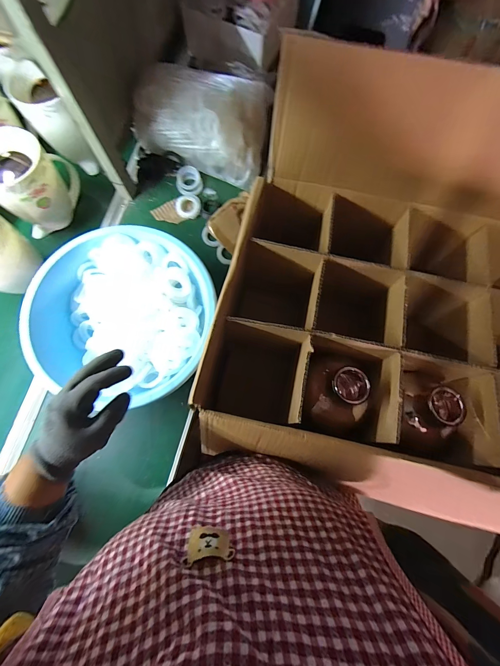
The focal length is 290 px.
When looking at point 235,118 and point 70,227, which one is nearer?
point 235,118

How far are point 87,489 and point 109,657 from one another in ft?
1.63

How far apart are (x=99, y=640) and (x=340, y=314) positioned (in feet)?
1.86

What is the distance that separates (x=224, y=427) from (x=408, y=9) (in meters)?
1.80

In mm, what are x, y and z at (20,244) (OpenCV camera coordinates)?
(-499, -193, 634)

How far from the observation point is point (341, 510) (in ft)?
0.99

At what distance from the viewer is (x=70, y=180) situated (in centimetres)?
75.7

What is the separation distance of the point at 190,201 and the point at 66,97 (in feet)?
1.01

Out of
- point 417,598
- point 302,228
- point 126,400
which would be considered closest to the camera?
point 417,598

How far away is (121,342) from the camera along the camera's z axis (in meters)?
0.64

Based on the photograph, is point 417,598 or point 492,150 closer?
point 417,598

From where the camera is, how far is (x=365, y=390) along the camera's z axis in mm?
413

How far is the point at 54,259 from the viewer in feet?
1.94

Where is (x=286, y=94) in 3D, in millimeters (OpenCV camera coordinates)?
(47, -303, 370)

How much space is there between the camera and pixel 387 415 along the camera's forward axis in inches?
16.42

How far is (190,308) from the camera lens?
0.64 metres

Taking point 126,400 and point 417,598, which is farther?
point 126,400

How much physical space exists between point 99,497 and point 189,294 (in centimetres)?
46.5

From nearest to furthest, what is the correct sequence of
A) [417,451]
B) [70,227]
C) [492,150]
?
[492,150]
[417,451]
[70,227]

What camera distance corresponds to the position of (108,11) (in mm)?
592

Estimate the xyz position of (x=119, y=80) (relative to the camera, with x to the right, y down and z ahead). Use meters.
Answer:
(-0.300, -0.581, 0.671)

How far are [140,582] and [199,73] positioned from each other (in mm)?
960

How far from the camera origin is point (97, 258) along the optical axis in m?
0.63
